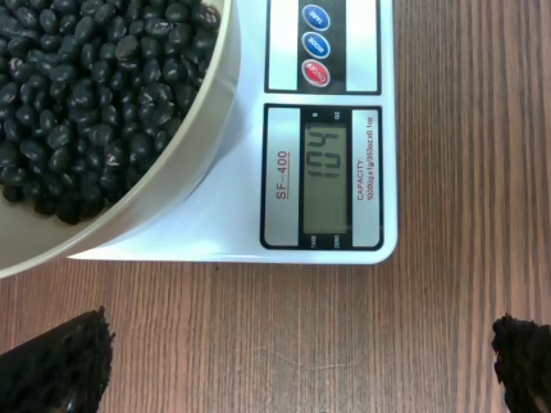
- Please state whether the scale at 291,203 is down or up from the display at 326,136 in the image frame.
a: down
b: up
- a
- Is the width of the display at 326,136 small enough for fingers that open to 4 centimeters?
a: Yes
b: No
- a
